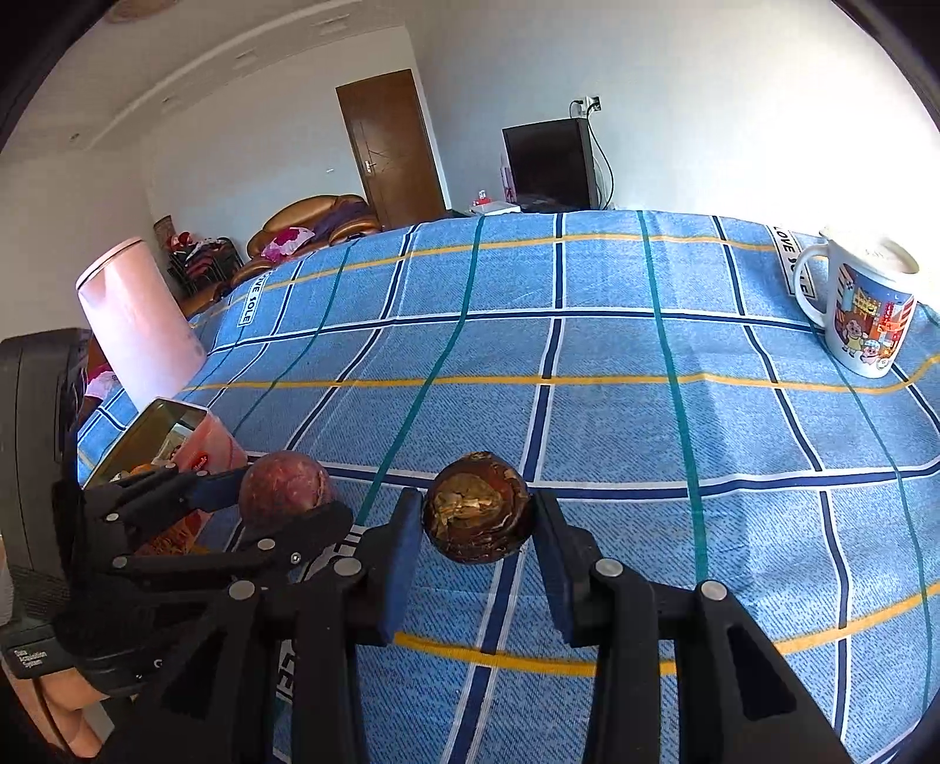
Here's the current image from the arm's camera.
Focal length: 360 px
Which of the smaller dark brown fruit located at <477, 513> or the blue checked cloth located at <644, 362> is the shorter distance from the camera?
the smaller dark brown fruit
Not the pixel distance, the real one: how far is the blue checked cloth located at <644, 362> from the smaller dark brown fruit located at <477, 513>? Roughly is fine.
16 cm
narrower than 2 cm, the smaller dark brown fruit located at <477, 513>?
no
